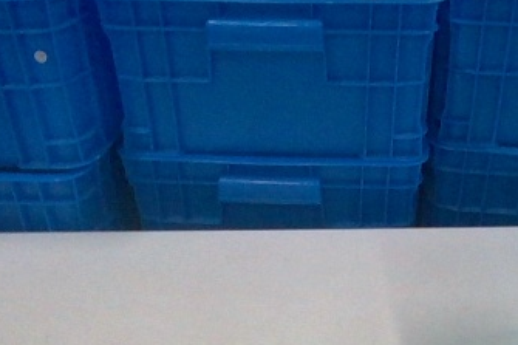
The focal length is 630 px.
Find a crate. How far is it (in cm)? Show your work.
Location: (317, 71)
Opposite edges: (113, 48), (430, 48)
Size in the image = 430 - 113 = 317 px
True size ~ 29.0 cm
Depth = focal length * true size / size in the image = 630 * 29.0 / 317 = 57.6 cm
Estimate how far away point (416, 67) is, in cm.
58.0
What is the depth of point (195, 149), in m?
0.62
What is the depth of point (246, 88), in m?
0.59
